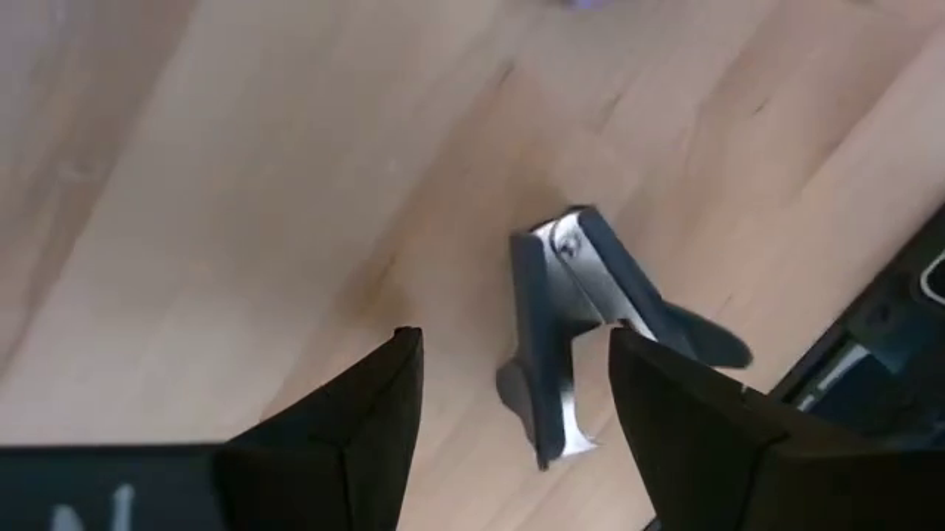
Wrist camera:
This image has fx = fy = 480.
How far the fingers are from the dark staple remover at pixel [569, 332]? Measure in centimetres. 1.3 centimetres
